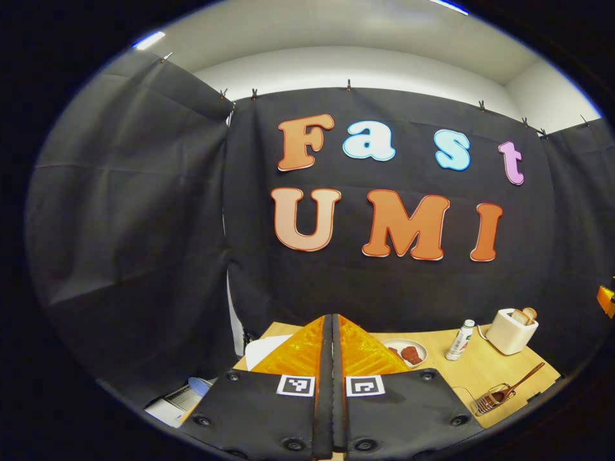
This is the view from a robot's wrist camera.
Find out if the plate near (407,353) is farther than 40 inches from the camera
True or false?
False
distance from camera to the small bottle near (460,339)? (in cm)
45.0
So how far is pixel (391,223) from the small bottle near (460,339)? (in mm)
577
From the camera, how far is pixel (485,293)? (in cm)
63.9
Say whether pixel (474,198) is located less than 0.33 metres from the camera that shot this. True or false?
False
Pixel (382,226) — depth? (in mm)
763
